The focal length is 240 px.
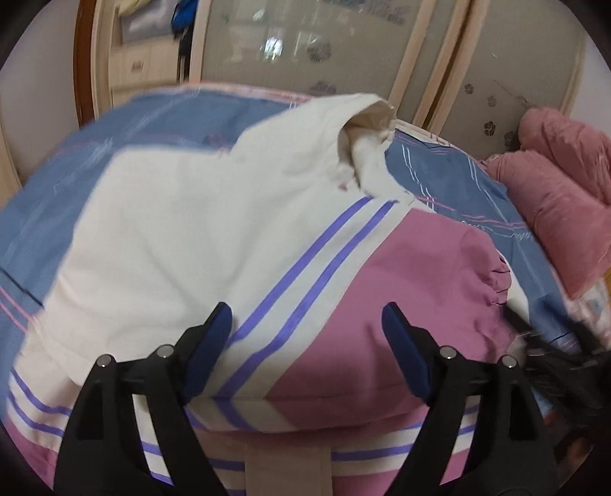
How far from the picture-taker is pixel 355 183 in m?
0.287

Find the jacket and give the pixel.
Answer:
(183, 229)

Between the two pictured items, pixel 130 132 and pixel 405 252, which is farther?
pixel 130 132

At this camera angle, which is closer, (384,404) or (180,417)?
(180,417)

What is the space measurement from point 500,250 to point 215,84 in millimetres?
983

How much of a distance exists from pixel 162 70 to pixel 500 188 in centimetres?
138.0

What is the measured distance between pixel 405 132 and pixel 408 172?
11.92 inches

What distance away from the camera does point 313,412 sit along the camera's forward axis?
10.1cm

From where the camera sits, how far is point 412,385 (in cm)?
7.2

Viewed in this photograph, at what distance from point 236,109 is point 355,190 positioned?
39.9cm

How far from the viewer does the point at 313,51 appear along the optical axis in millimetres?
628

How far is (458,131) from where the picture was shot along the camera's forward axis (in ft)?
2.614

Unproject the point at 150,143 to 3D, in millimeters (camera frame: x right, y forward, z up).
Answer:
(-268, 313, 172)

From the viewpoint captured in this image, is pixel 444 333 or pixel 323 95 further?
pixel 323 95

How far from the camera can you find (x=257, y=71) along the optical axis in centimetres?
68.7

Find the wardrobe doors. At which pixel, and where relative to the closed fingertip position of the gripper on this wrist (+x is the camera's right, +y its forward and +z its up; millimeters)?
(305, 46), offset (0, 484, 730)

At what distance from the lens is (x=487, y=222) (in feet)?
1.384

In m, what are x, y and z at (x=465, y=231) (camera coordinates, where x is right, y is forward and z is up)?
(0.156, 0.192, 0.012)

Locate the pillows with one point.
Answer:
[565,206]

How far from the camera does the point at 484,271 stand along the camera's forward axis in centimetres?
17.9

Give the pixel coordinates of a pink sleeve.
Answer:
(413, 275)

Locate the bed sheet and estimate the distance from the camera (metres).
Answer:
(446, 175), 0.514 metres
